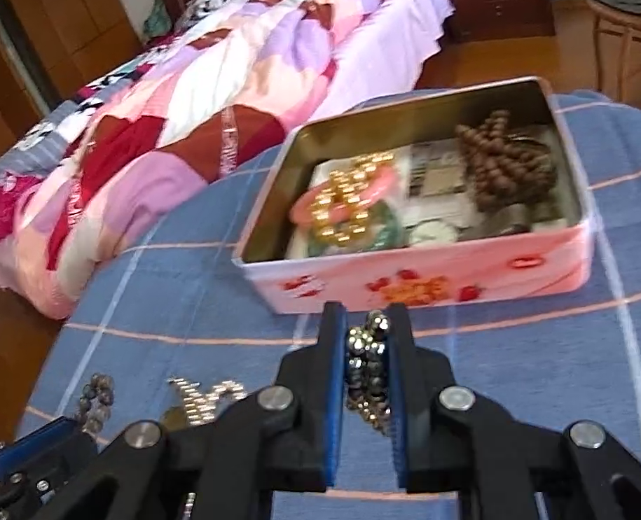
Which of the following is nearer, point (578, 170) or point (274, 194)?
point (578, 170)

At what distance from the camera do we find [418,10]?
142.6cm

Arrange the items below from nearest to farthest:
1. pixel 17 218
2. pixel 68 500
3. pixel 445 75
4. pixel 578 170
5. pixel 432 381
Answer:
pixel 68 500 < pixel 432 381 < pixel 578 170 < pixel 17 218 < pixel 445 75

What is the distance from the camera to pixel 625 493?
0.161ft

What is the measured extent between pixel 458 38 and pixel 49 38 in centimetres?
282.3

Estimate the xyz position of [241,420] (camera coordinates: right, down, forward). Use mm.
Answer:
(-15, 31, 77)

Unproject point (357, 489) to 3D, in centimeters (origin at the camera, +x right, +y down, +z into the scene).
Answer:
(1.5, 10.7, 17.7)

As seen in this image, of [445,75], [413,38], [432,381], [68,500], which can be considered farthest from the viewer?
[445,75]

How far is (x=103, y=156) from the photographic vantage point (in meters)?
0.842

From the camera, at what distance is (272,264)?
23.8 cm

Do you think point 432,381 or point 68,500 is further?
point 432,381

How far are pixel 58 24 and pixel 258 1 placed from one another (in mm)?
2112

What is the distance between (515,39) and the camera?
171.9cm

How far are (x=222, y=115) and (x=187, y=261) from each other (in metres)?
0.458

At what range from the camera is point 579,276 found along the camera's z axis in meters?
0.189

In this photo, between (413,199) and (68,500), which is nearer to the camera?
(68,500)

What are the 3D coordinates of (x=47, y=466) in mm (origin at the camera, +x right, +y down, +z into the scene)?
(-126, 98, 151)

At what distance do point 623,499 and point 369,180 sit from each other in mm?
249

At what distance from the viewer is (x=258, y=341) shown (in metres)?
0.266

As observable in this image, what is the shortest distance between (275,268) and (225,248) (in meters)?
0.112

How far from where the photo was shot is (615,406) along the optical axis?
0.487ft

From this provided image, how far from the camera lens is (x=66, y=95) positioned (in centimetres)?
260.0

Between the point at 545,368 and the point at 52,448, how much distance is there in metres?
0.235
